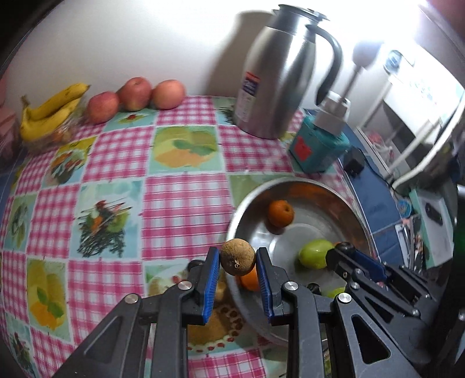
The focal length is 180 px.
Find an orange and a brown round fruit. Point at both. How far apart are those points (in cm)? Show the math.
Orange: at (280, 210), depth ≈ 22.9 cm
Brown round fruit: at (236, 253), depth ≈ 11.1 cm
Offset across the image ≈ 6.2 cm
Depth offset = 22.9 - 11.1 = 11.8 cm
Distance = √(offset across the image² + depth offset²) = √(6.2² + 11.8²) = 13.3 cm
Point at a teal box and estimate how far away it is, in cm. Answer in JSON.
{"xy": [315, 149], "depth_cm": 26.5}
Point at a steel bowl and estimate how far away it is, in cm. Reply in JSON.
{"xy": [323, 215], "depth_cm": 27.1}
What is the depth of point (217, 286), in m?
0.178
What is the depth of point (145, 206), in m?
0.224
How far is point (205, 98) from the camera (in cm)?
37.8
